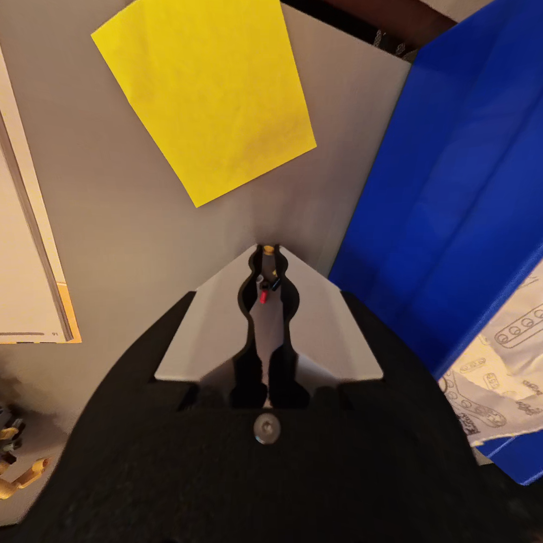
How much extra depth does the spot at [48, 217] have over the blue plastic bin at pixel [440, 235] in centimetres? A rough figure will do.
About 4 centimeters further away.
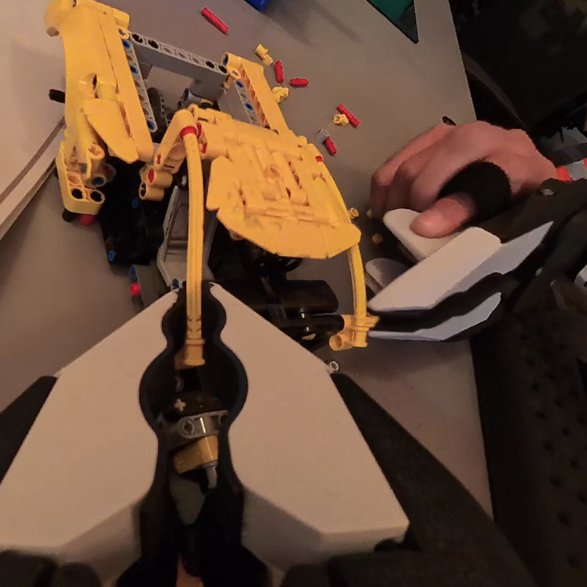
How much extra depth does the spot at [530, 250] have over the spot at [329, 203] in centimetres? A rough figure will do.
About 7 centimeters further away.
